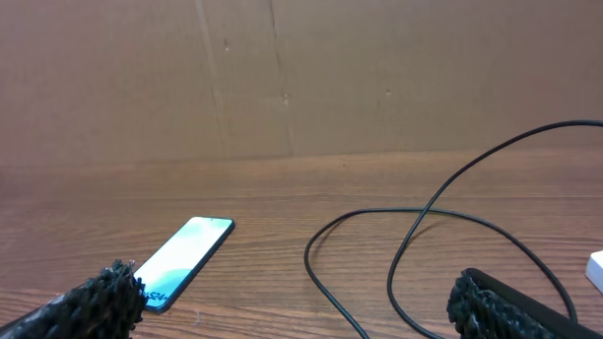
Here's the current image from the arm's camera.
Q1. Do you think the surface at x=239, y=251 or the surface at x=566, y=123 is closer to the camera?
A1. That would be the surface at x=239, y=251.

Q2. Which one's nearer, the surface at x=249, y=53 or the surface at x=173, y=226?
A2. The surface at x=173, y=226 is nearer.

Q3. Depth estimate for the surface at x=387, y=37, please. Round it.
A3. Roughly 0.53 m.

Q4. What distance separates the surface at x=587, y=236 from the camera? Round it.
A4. Close to 0.34 m.

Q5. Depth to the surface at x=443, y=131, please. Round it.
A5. I'd estimate 0.57 m.

